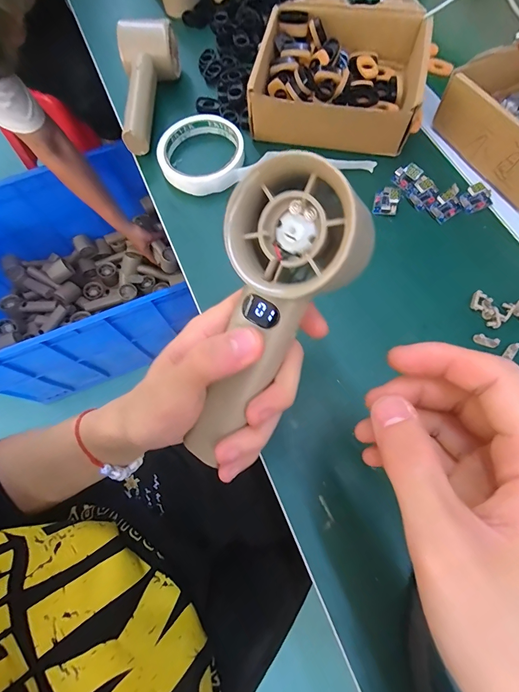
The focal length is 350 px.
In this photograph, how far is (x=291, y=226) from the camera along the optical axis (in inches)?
5.98

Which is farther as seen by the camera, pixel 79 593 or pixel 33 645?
pixel 79 593

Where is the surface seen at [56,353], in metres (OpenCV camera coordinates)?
(-0.447, 0.014, 0.773)

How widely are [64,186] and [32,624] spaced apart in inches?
37.84

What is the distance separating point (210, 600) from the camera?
359 mm

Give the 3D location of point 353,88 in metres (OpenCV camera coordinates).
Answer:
(0.104, -0.284, 0.377)

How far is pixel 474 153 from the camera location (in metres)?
0.340

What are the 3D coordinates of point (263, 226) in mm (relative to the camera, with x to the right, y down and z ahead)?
(2, -54, 155)

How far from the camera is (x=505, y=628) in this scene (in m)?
0.109

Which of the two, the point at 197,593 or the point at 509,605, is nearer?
the point at 509,605

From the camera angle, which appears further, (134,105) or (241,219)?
(134,105)

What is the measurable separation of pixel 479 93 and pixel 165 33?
0.330 m

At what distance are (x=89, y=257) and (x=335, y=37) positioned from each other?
0.923m

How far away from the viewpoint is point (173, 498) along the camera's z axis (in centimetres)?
38.2

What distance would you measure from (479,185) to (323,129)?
0.533 feet

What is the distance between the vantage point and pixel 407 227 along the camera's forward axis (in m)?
0.339

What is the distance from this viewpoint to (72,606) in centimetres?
26.2

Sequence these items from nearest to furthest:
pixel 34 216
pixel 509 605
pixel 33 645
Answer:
1. pixel 509 605
2. pixel 33 645
3. pixel 34 216

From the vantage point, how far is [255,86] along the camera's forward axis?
34.4cm

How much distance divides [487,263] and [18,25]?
616 millimetres

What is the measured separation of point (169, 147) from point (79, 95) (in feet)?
2.097

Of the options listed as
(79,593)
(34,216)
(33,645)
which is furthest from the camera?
(34,216)

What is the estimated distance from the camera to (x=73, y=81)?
0.773 meters
